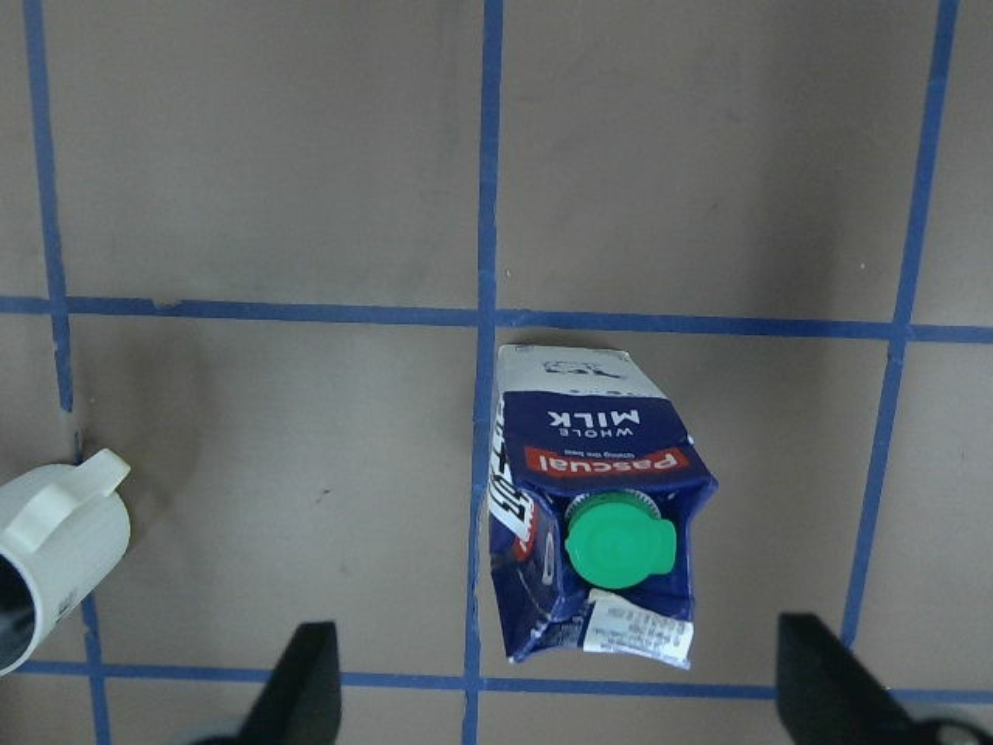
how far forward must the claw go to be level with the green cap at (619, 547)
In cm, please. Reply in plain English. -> The axial distance from the jaws to the green cap at (619, 547) is 7.4 cm.
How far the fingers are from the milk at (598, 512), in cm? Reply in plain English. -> The milk at (598, 512) sits 7.6 cm from the gripper's fingertips.
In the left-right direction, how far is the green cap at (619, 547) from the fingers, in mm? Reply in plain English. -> Measured sideways from the fingers, the position of the green cap at (619, 547) is 27 mm right.
